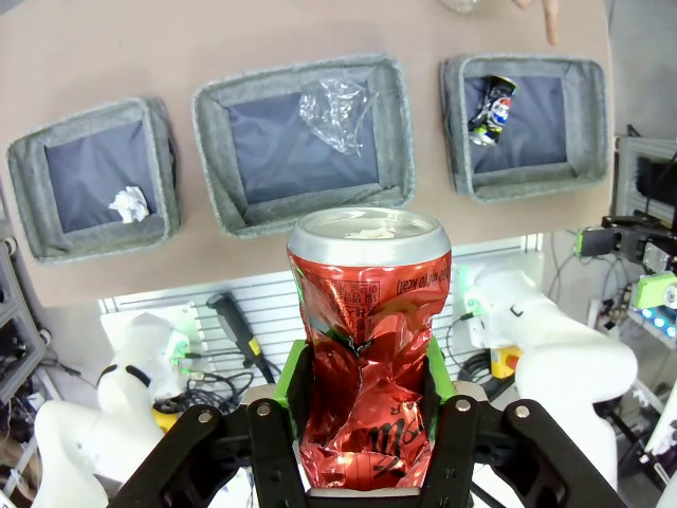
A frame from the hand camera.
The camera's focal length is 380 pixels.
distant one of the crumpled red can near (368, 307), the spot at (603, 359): The spot at (603, 359)
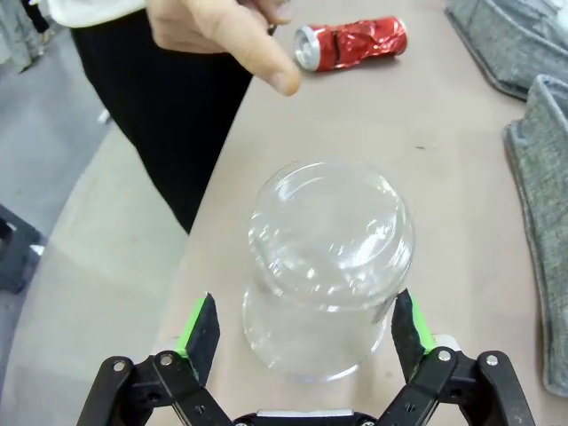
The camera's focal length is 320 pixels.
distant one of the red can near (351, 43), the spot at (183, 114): The spot at (183, 114)
